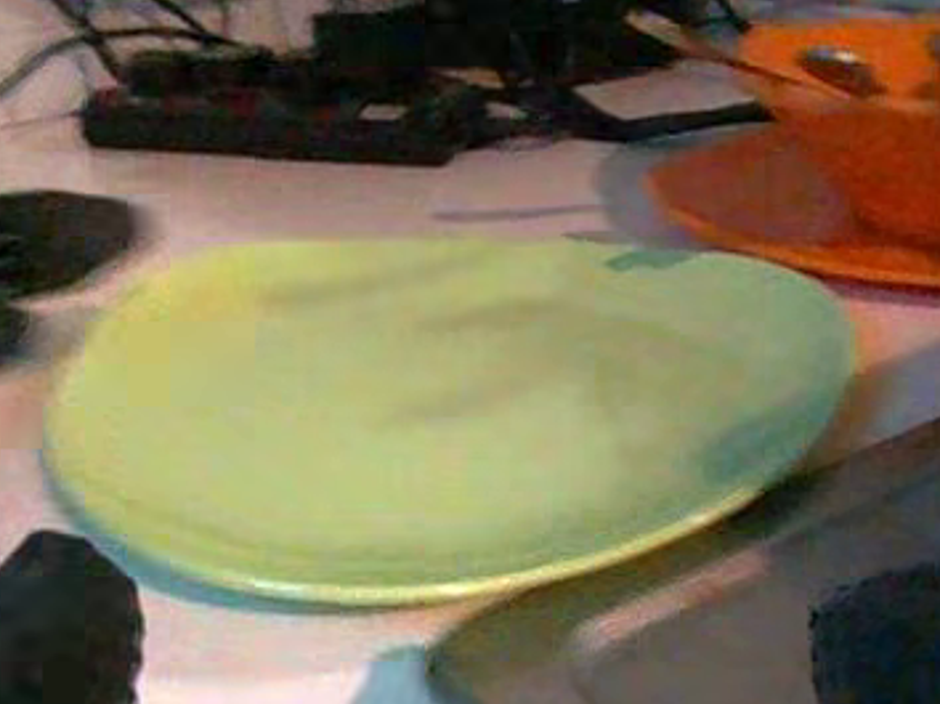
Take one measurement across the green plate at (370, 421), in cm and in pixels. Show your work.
Real span ≈ 21.1 cm
Edge pixels: (49, 421), (827, 421)
Apparent span = 827 - 49 = 778 px
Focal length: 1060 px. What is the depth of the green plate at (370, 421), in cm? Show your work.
Depth = focal length × real span / apparent span = 1060 × 21.1 / 778 = 28.7 cm
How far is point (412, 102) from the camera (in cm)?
53.4
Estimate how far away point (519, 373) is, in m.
0.316
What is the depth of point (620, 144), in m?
0.531
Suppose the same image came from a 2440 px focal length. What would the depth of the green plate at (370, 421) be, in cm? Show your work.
Depth = focal length × real span / apparent span = 2440 × 21.1 / 778 = 66.2 cm
